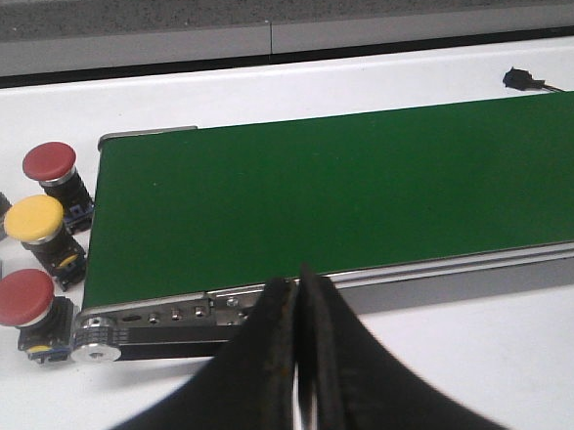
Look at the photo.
1. What's the camera depth reading for the red button at [49, 161]?
14.5 inches
2. Give the depth of the yellow button at [35, 218] relative to the camera.
13.3 inches
3. From the camera, how far is the white bench at [491, 337]?
14.3 inches
